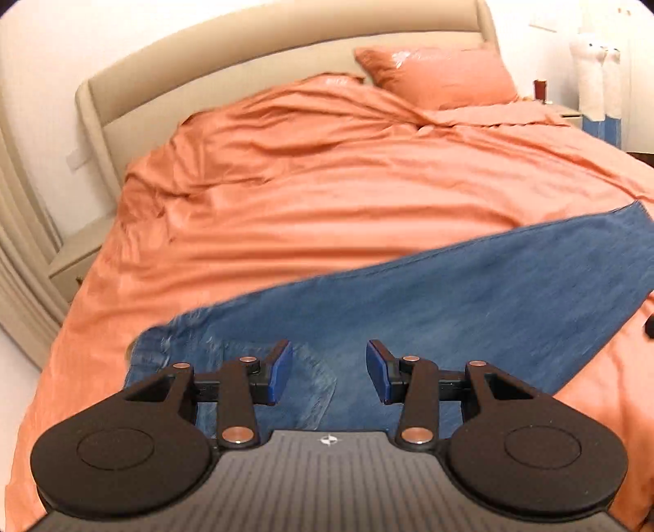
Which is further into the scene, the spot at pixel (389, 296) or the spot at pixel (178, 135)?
the spot at pixel (178, 135)
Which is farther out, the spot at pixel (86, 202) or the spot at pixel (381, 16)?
the spot at pixel (86, 202)
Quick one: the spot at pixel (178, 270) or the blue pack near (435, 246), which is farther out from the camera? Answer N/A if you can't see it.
N/A
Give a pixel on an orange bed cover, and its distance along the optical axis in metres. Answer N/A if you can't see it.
(328, 184), 0.638 m
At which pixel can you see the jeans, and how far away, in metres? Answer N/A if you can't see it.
(470, 302), 0.341 m
